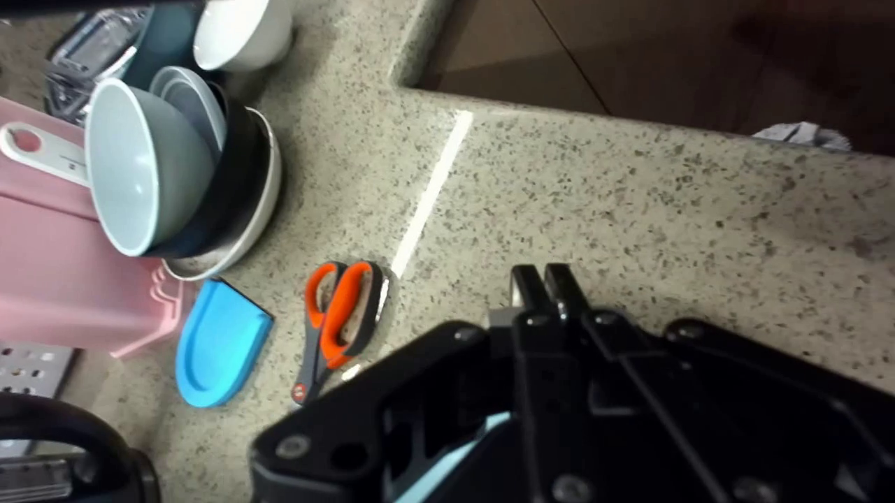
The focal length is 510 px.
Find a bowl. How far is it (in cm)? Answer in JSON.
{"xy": [163, 177], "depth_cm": 39.7}
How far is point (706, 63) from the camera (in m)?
1.03
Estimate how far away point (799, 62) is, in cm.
106.4
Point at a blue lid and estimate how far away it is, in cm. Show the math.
Location: (228, 323)
Edge pixels: (191, 405), (241, 295)
Apparent size = sqrt((241 - 191)**2 + (405 - 295)**2) = 121 px
Physical size ~ 10.2 cm
Depth = focal length * physical size / apparent size = 510 * 10.2 / 121 = 43.0 cm
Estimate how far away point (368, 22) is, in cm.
48.0
